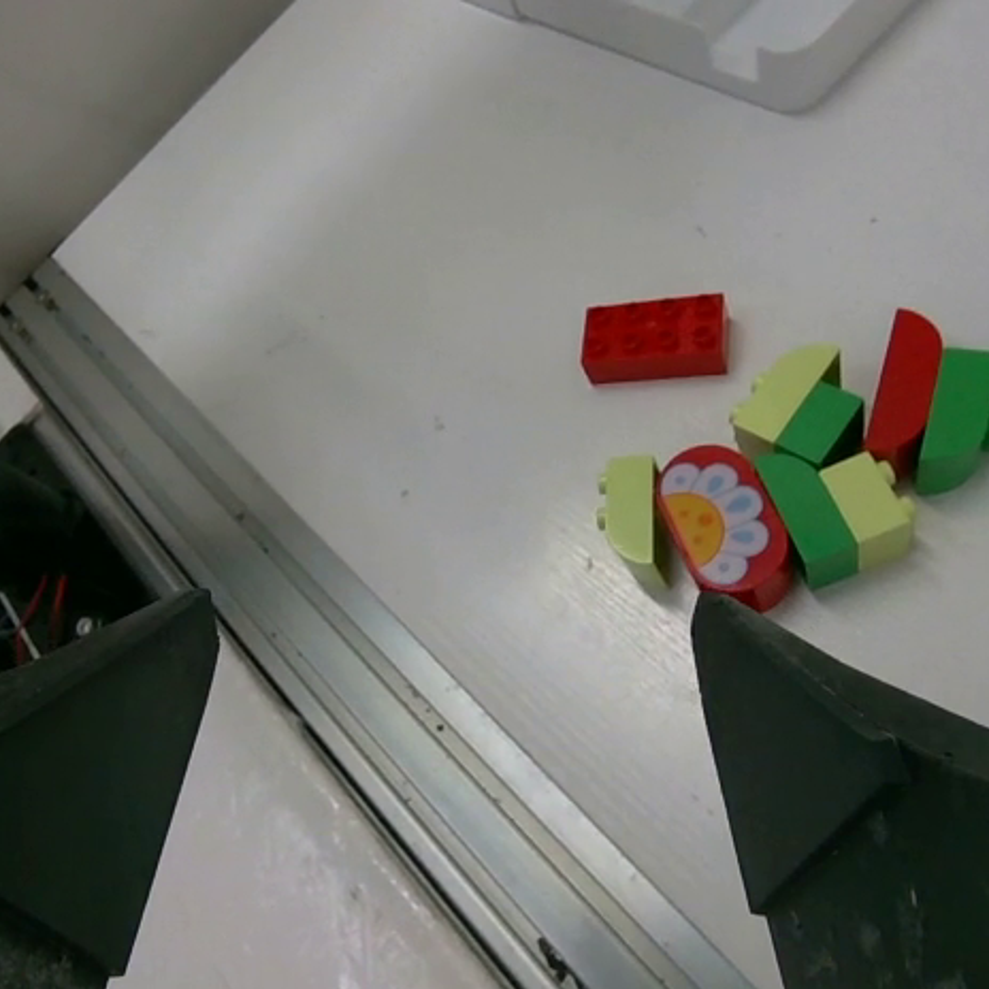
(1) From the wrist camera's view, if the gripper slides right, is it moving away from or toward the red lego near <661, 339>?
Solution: Toward.
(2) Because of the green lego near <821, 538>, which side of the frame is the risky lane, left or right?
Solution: Right.
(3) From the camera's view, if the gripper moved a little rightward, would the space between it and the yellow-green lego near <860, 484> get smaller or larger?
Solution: Smaller.
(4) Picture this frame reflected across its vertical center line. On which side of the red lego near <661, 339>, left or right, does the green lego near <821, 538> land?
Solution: Left.
